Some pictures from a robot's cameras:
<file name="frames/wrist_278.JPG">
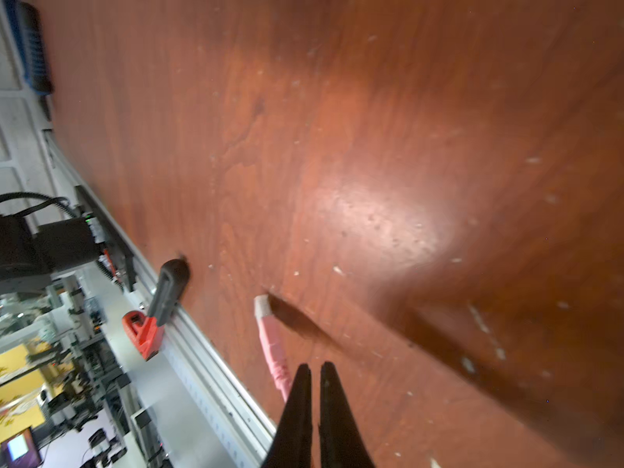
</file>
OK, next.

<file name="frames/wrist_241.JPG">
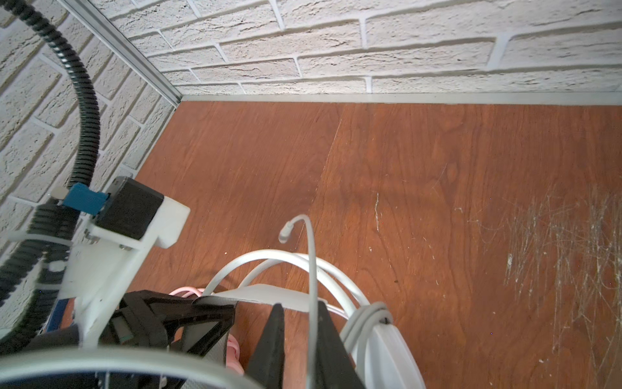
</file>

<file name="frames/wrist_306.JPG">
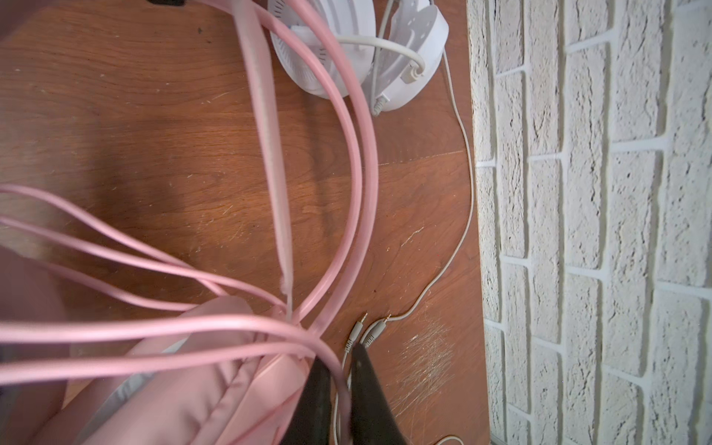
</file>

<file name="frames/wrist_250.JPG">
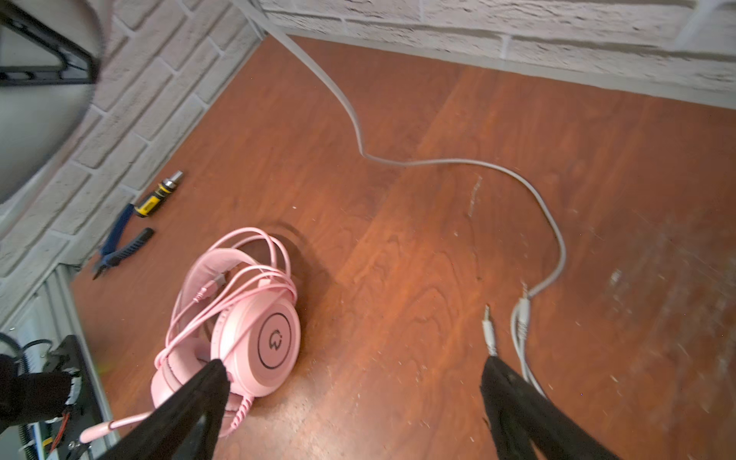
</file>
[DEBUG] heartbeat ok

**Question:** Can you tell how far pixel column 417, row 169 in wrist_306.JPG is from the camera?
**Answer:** 35.6 centimeters

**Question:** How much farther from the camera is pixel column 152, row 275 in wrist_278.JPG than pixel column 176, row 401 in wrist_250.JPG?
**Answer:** 24.1 centimeters

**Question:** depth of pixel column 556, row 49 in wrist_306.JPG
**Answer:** 36.3 centimeters

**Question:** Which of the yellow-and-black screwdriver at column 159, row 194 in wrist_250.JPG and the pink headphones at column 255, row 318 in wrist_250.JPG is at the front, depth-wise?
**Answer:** the pink headphones

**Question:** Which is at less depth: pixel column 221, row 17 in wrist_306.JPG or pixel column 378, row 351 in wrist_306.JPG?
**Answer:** pixel column 221, row 17 in wrist_306.JPG

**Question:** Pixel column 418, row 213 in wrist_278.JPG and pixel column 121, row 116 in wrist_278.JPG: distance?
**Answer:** 27.3 centimeters

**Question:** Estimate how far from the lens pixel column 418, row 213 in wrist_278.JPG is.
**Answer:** 8.7 centimeters

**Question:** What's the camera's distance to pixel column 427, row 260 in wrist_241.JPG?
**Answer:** 26.2 centimeters

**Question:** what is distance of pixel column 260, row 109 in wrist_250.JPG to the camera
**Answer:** 54.0 centimeters

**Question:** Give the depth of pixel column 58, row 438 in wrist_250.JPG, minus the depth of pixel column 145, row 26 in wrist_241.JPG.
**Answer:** -11.9 centimeters

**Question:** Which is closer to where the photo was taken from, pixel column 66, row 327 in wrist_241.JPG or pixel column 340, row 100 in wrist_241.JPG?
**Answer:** pixel column 66, row 327 in wrist_241.JPG

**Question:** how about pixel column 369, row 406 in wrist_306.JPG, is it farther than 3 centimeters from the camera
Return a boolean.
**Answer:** true

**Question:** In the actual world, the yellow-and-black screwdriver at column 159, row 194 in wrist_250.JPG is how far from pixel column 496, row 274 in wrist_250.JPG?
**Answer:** 60.8 centimeters

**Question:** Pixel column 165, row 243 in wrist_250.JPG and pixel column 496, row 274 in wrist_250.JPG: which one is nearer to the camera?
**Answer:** pixel column 496, row 274 in wrist_250.JPG

